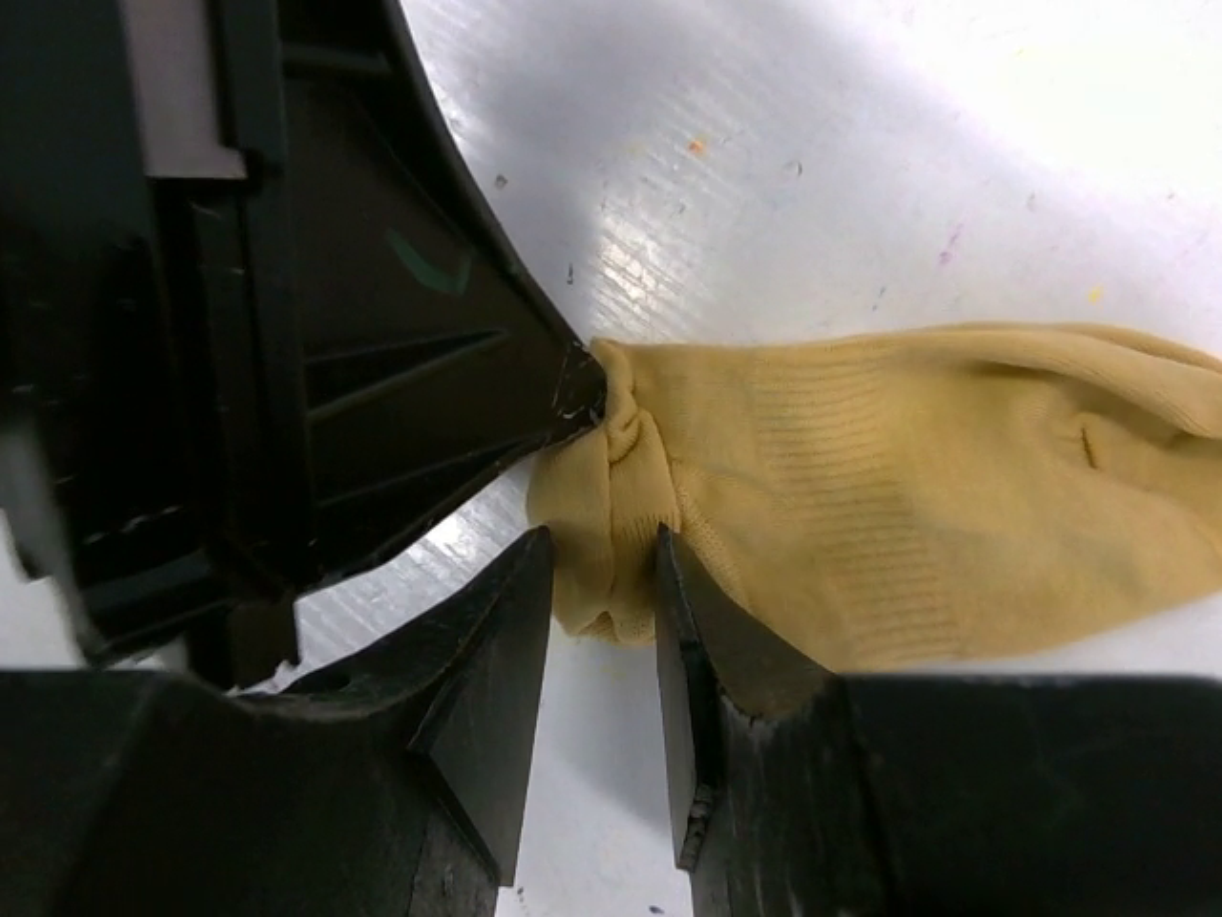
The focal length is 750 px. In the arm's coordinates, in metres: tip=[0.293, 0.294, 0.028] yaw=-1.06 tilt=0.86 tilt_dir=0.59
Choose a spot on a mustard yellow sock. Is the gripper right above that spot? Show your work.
Mustard yellow sock: pixel (965, 491)
Where the gripper would land: (602, 545)
Gap right in the picture ≈ 0.073 m
Gap up in the picture ≈ 0.011 m
Picture right, in the arm's axes = (cos(yaw), sin(yaw)) = (cos(-1.06), sin(-1.06)) = (0.489, -0.872)
Picture up, in the arm's axes = (-sin(yaw), cos(yaw)) = (0.872, 0.489)
Move = gap right × picture right + gap up × picture up = 0.073 × (0.489, -0.872) + 0.011 × (0.872, 0.489) = (0.045, -0.058) m
Goal = tip + move = (0.293, 0.294) + (0.045, -0.058) = (0.338, 0.236) m
Distance to move = √(0.045² + (-0.058)²) = 0.073 m
Lined up (within 0.02 m)? 0.073 ≥ 0.02, so no
